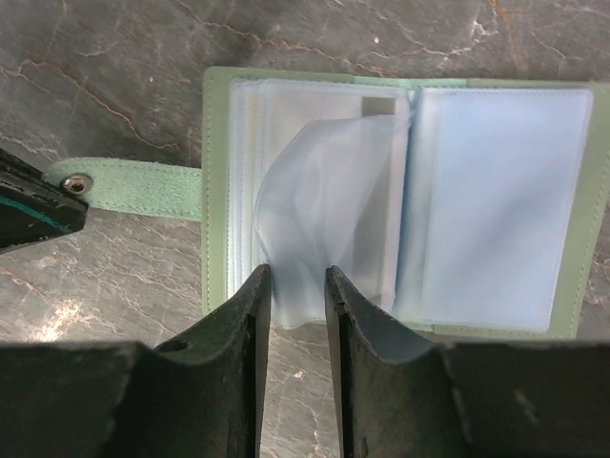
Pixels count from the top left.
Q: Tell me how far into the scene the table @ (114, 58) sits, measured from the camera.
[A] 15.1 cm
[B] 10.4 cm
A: [A]
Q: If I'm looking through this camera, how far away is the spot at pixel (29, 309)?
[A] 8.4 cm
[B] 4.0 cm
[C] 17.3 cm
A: [C]
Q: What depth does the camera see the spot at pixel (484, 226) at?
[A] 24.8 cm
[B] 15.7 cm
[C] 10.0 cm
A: [B]
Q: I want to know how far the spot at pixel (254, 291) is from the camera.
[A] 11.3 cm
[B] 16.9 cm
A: [A]
